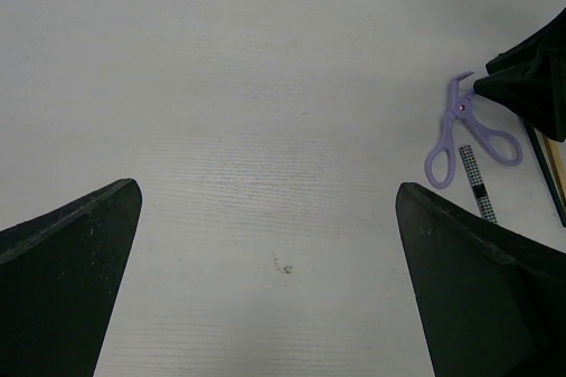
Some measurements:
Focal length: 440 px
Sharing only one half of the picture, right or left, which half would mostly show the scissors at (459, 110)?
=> Right.
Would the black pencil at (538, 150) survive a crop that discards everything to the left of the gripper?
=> Yes.
